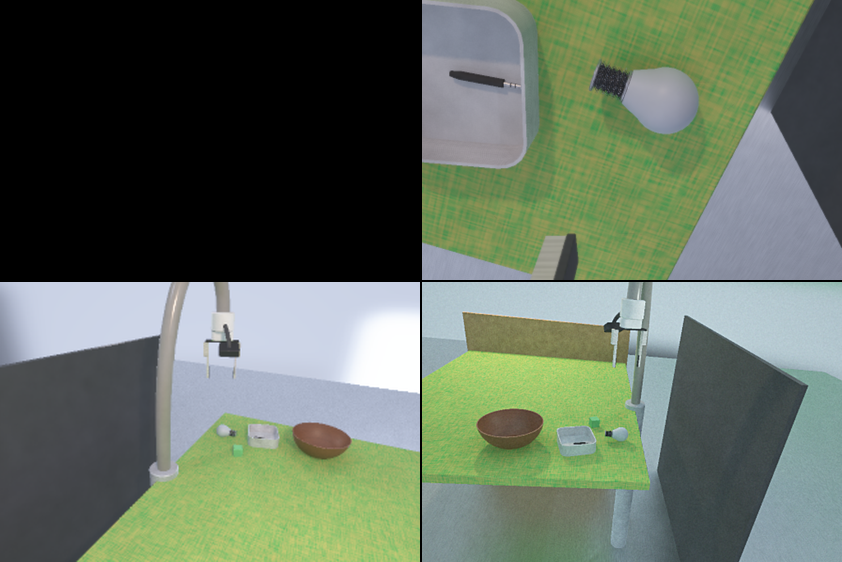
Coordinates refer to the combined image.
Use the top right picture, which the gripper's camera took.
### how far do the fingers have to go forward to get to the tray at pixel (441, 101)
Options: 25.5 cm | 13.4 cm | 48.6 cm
25.5 cm

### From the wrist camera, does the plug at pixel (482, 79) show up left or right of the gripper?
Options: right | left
left

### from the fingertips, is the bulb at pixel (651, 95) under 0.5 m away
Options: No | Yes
Yes

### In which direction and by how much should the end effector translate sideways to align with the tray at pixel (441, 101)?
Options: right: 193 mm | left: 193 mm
left: 193 mm

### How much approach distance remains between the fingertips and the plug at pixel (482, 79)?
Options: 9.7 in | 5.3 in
9.7 in

